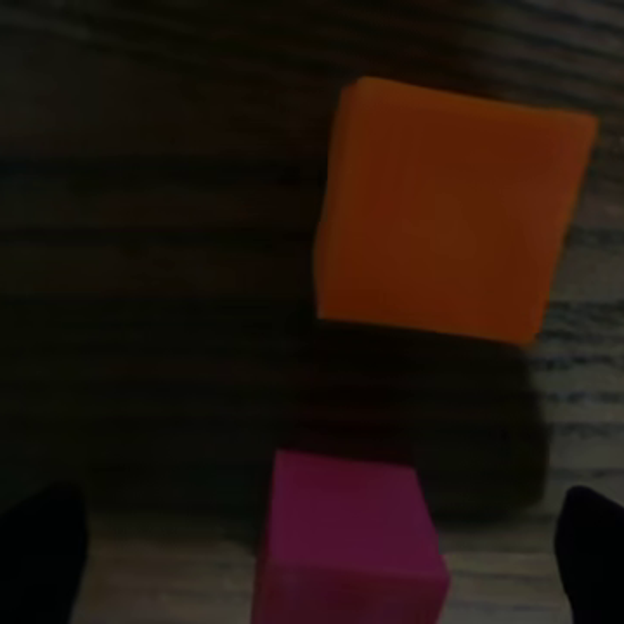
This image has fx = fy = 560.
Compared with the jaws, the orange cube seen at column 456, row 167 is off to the right.
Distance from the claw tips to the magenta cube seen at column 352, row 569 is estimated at 0.020 meters.
